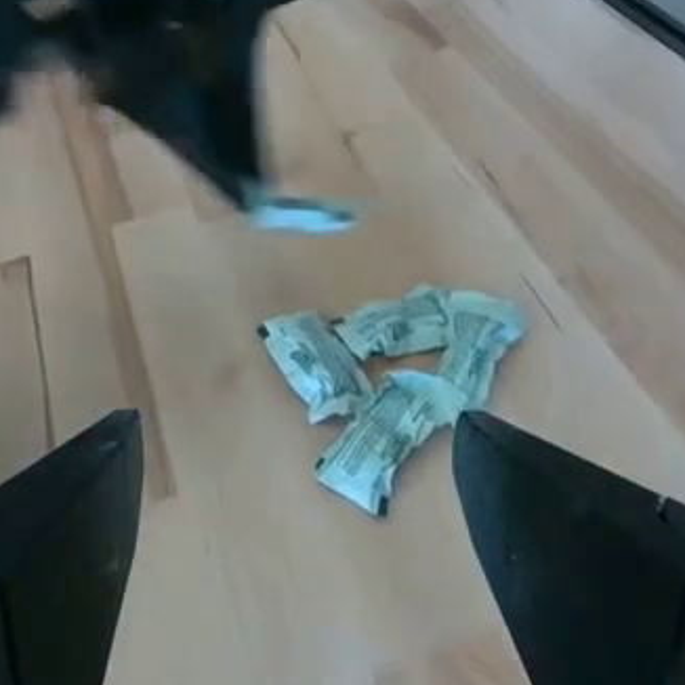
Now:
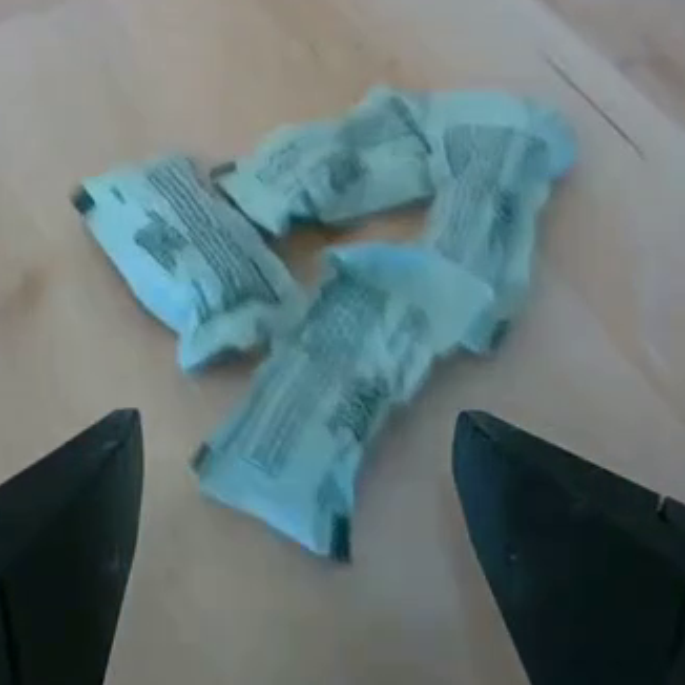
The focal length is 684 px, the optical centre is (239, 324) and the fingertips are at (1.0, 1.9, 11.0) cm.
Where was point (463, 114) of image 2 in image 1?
[465, 306]
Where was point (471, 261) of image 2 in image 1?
[459, 383]
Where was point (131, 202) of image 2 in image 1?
[289, 336]
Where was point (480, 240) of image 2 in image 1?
[464, 373]
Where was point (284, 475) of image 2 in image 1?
[358, 475]
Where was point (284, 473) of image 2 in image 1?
[358, 474]
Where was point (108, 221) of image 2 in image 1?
[276, 345]
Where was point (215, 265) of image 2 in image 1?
[331, 373]
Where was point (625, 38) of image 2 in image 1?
[566, 264]
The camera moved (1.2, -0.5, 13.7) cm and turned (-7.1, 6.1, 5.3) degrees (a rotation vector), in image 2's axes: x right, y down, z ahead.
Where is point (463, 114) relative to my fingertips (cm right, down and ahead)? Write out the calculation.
Match in image 1: (465, 306)
Lens distortion: small
With the camera's turn undone = (465, 306) rotated by (7.1, -6.1, -5.3) degrees = (383, 205)
Disparity in y = 205 − 114 = 91 px
Pixels from centre = 205 − 324 = -119 px
Depth = (focal length × move down − pixels from centre × move ahead) / disparity = (684 × (-0.5) − (-119) × 13.7) / 91 = (-342 − (-1630.3)) / 91 = 1288.3 / 91 = 14.2 cm
Right of the camera = (x − centre x) × depth / focal length = (463 − 239) × 14.2 / 684 = 4.7 cm
Down from the camera = (y − centre y) × depth / focal length = (114 − 324) × 14.2 / 684 = -4.4 cm
Offset = (right, down, depth) − fingertips = (4.7, -4.4, 14.2) − (1.0, 1.9, 11.0) = (3.7, -6.3, 3.2) cm
Between the fingers? no
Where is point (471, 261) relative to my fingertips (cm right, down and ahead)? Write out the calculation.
Match in image 1: (459, 383)
Lens distortion: small
With the camera's turn undone = (459, 383) rotated by (7.1, -6.1, -5.3) degrees = (381, 281)
Disparity in x = 381 − 471 = -90 px
Pixels from centre = 381 − 239 = 142 px
Depth = (focal length × move right − pixels from centre × move ahead) / disparity = (684 × 1.2 − 142 × 13.7) / (-90) = (820.8 − 1945.4) / (-90) = -1124.6 / (-90) = 12.5 cm
Right of the camera = (x − centre x) × depth / focal length = (471 − 239) × 12.5 / 684 = 4.2 cm
Down from the camera = (y − centre y) × depth / focal length = (261 − 324) × 12.5 / 684 = -1.2 cm
Offset = (right, down, depth) − fingertips = (4.2, -1.2, 12.5) − (1.0, 1.9, 11.0) = (3.2, -3.1, 1.5) cm
Between the fingers? no
